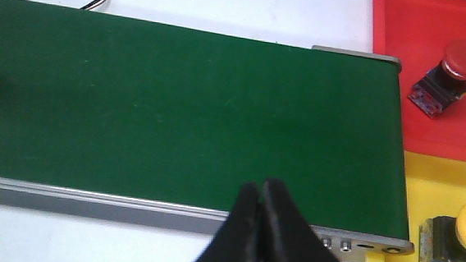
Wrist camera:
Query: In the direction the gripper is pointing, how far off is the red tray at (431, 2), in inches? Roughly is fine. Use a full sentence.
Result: Counting only the direction the gripper points, the red tray at (431, 2) is ahead of the jaw tips by 16 inches.
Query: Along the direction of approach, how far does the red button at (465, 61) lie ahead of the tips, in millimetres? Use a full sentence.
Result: The approach-axis offset between the TCP and the red button at (465, 61) is 241 millimetres.
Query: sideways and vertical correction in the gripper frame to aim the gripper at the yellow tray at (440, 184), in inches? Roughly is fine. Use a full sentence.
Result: The gripper should go 6 inches to the right and 5 inches down.
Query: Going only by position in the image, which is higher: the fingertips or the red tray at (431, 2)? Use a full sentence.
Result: The red tray at (431, 2) is higher in the image.
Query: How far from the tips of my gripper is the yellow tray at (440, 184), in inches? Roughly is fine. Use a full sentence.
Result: From the end effector fingertips to the yellow tray at (440, 184) it is 12 inches.
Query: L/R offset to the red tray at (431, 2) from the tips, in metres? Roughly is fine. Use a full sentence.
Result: For the fingers to line up with the red tray at (431, 2), the hand should shift 0.20 metres to the right.
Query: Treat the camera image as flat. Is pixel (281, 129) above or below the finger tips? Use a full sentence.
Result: In the camera image, pixel (281, 129) is above the finger tips.
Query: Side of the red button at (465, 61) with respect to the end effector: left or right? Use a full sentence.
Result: In the photo, the red button at (465, 61) is found to the right of the gripper.
